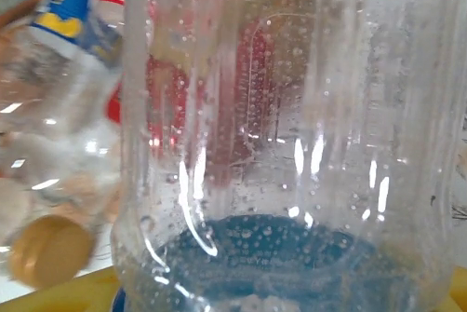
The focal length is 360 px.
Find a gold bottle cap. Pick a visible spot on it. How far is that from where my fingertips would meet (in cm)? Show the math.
Where the fingertips would meet: pixel (266, 273), depth: about 9.3 cm
Gold bottle cap: pixel (51, 250), depth: about 19.7 cm
Forward = object depth - fingertip depth = 19.7 - 9.3 = 10.4 cm
Right of the fingertips: about -11.7 cm
Down from the fingertips: about 2.8 cm
Distance = sqrt(forward^2 + right^2 + down^2) = sqrt(10.4^2 + (-11.7)^2 + 2.8^2) = 15.9 cm
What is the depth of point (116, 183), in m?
0.24
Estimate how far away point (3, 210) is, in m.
0.23
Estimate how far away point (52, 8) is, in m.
0.23
